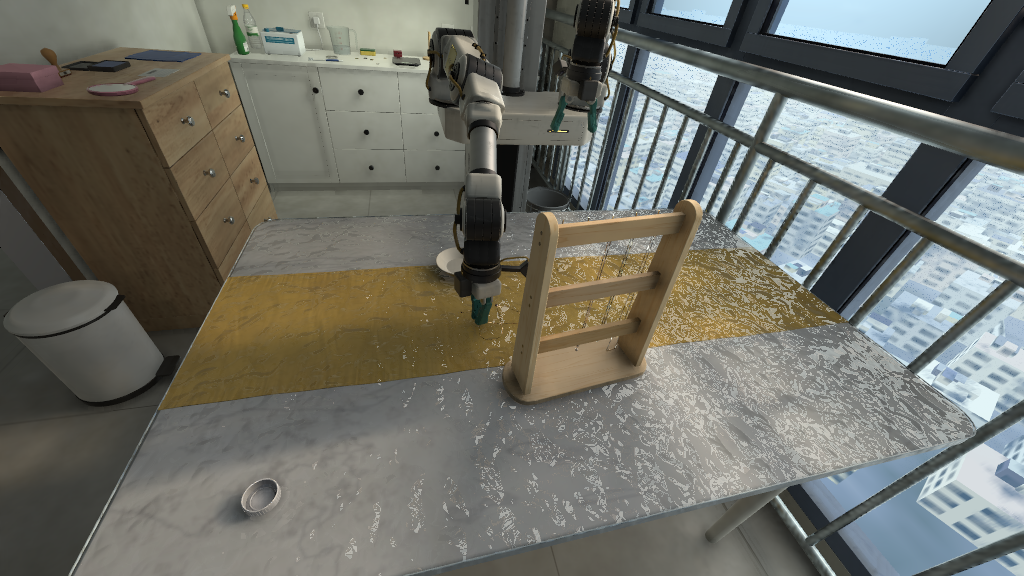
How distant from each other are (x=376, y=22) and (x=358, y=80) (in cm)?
53.1

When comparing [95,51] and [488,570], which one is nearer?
[488,570]

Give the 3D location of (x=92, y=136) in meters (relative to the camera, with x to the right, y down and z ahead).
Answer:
(-1.244, -0.449, 1.131)

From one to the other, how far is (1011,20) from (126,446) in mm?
2403

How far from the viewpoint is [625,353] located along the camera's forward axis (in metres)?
0.69

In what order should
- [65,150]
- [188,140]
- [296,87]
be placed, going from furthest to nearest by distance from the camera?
[296,87], [188,140], [65,150]

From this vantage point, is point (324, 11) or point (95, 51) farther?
point (324, 11)

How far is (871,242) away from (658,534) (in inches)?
39.17

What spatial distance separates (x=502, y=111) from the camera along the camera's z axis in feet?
2.23

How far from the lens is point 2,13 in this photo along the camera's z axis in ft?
3.75

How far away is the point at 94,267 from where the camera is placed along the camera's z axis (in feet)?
4.49

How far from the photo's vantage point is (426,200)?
271.7 centimetres

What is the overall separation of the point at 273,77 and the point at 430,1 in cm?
110.9

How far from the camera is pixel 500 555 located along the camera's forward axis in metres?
0.45

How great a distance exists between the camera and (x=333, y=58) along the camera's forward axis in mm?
2309

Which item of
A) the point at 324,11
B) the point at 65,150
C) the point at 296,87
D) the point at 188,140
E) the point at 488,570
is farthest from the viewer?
the point at 324,11

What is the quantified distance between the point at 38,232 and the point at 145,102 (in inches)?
21.57

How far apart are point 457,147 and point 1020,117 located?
247.4 centimetres

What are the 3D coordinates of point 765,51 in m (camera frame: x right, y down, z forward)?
(0.762, -0.711, 1.148)

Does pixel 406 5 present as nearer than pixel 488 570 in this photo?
No

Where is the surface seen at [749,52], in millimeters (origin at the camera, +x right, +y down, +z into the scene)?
(747, -741, 1201)

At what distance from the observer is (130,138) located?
45.50 inches

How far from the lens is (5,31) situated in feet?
3.76
